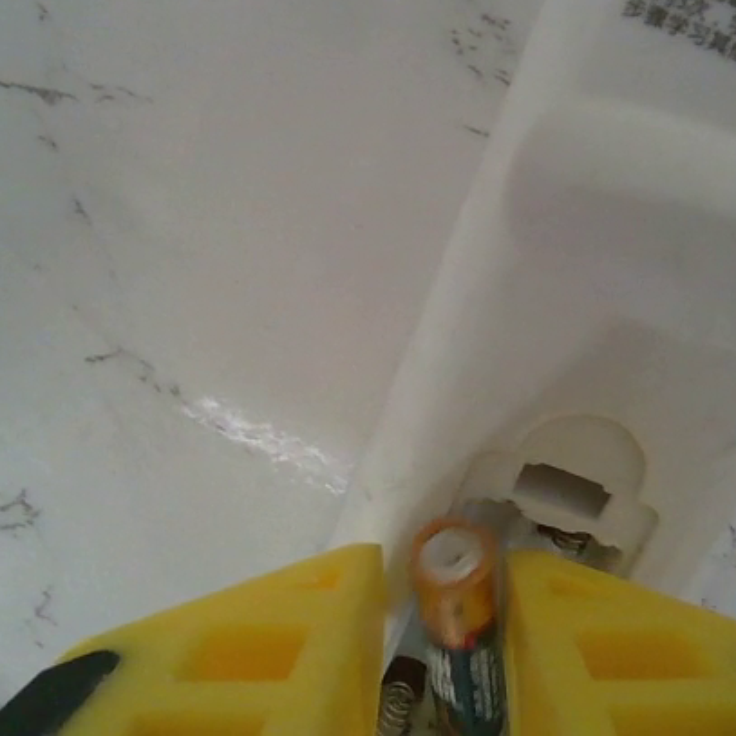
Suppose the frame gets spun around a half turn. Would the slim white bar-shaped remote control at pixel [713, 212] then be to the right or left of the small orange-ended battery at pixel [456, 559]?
Left
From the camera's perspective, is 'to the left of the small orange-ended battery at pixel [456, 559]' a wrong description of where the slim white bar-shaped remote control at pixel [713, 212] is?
Yes
